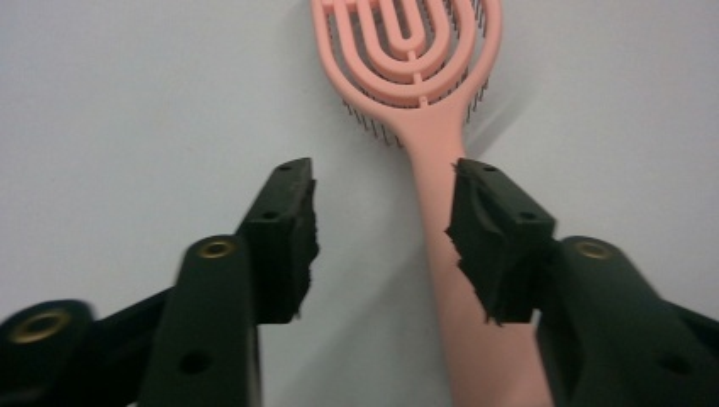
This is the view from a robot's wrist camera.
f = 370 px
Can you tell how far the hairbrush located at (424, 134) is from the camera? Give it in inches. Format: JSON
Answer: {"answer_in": 5.5}
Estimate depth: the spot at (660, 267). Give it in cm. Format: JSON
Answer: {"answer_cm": 13.6}
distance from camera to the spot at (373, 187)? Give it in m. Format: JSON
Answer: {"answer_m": 0.162}
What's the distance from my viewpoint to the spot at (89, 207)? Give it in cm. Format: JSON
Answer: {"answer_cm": 17.7}
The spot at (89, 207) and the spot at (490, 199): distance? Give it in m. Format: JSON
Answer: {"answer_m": 0.186}
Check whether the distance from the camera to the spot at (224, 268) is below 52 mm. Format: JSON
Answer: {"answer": false}
